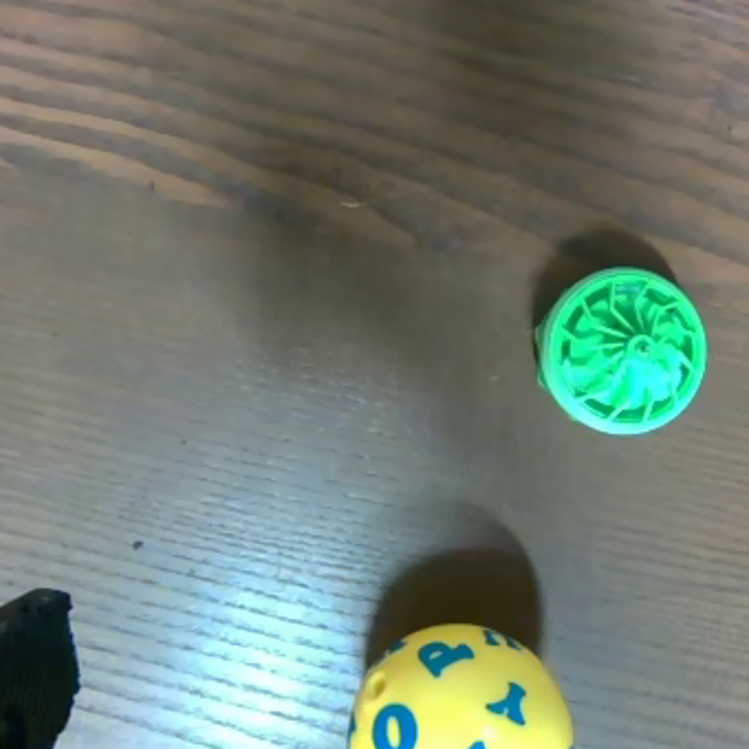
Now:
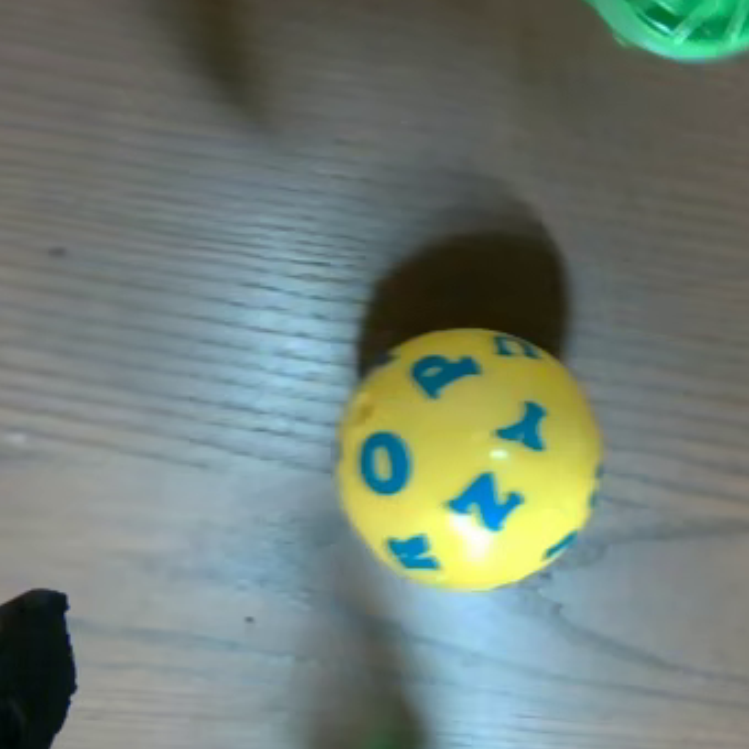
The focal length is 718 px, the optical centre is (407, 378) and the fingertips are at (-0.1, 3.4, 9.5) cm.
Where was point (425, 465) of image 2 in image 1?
[428, 734]
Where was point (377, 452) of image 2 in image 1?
[389, 722]
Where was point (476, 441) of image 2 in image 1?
[470, 714]
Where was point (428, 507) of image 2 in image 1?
out of view
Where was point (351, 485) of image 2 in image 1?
out of view
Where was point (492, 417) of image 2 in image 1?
[483, 693]
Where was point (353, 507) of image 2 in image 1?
out of view
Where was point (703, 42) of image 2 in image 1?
[626, 421]
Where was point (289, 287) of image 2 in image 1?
[317, 585]
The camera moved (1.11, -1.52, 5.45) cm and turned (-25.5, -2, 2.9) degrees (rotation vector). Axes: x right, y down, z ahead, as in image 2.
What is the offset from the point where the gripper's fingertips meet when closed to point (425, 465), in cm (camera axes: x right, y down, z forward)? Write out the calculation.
Match in image 1: (428, 734)
Lens distortion: small
Without the rotation = (428, 734) rotated by (25.5, 2, -2.9) degrees = (459, 387)
Shift in y = 387 − 465 = -78 px
Pixels from centre = 387 − 378 = 9 px
Depth = (focal length × move down − pixels from centre × move ahead) / shift = (718 × (-1.52) − 9 × 5.45) / (-78) = (-1091.36 − 49.05) / (-78) = -1140.41 / (-78) = 14.6 cm
Right of the camera = (x − centre x) × depth / focal length = (425 − 407) × 14.6 / 718 = 0.4 cm
Down from the camera = (y − centre y) × depth / focal length = (465 − 378) × 14.6 / 718 = 1.8 cm
Offset = (right, down, depth) − fingertips = (0.4, 1.8, 14.6) − (-0.1, 3.4, 9.5) = (0.5, -1.6, 5.1) cm
Between the fingers? no
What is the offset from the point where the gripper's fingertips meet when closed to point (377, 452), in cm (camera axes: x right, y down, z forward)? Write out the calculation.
Match in image 1: (389, 722)
Lens distortion: small
Without the rotation = (389, 722) rotated by (25.5, 2, -2.9) degrees = (423, 379)
Shift in y = 379 − 452 = -73 px
Pixels from centre = 379 − 378 = 1 px
Depth = (focal length × move down − pixels from centre × move ahead) / shift = (718 × (-1.52) − 1 × 5.45) / (-73) = (-1091.36 − 5.45) / (-73) = -1096.81 / (-73) = 15.0 cm
Right of the camera = (x − centre x) × depth / focal length = (377 − 407) × 15.0 / 718 = -0.6 cm
Down from the camera = (y − centre y) × depth / focal length = (452 − 378) × 15.0 / 718 = 1.5 cm
Offset = (right, down, depth) − fingertips = (-0.6, 1.5, 15.0) − (-0.1, 3.4, 9.5) = (-0.5, -1.9, 5.5) cm
Between the fingers? no
